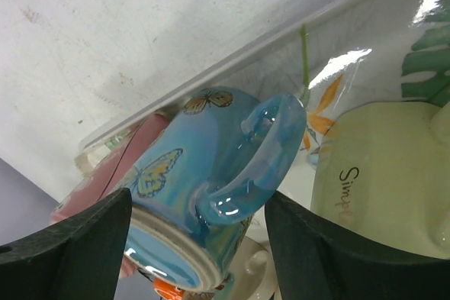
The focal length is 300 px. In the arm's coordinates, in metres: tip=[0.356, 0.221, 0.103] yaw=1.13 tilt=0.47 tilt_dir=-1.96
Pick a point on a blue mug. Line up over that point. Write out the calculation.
Blue mug: at (223, 155)
Going straight down, the gripper lands at: (211, 172)
Error right in the picture ≈ 0.001 m
Error up in the picture ≈ -0.004 m
Picture right, in the arm's axes = (cos(yaw), sin(yaw)) = (cos(1.13), sin(1.13)) = (0.427, 0.904)
Picture up, in the arm's axes = (-sin(yaw), cos(yaw)) = (-0.904, 0.427)
Move = error right × picture right + error up × picture up = 0.001 × (0.427, 0.904) + (-0.004) × (-0.904, 0.427) = (0.004, -0.001) m
Goal = tip + move = (0.356, 0.221) + (0.004, -0.001) = (0.360, 0.220) m
Length of the move = √(0.004² + (-0.001)²) = 0.004 m
Lined up before the move (within 0.02 m)? 0.004 < 0.02, so yes
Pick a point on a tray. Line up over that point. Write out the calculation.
Tray: at (376, 46)
Going straight down, the gripper lands at: (211, 172)
Error right in the picture ≈ 0.054 m
Error up in the picture ≈ 0.047 m
Picture right, in the arm's axes = (cos(yaw), sin(yaw)) = (cos(1.13), sin(1.13)) = (0.427, 0.904)
Picture up, in the arm's axes = (-sin(yaw), cos(yaw)) = (-0.904, 0.427)
Move = error right × picture right + error up × picture up = 0.054 × (0.427, 0.904) + 0.047 × (-0.904, 0.427) = (-0.019, 0.069) m
Goal = tip + move = (0.356, 0.221) + (-0.019, 0.069) = (0.337, 0.290) m
Length of the move = √((-0.019)² + 0.069²) = 0.072 m
Lined up before the move (within 0.02 m)? 0.072 ≥ 0.02, so no
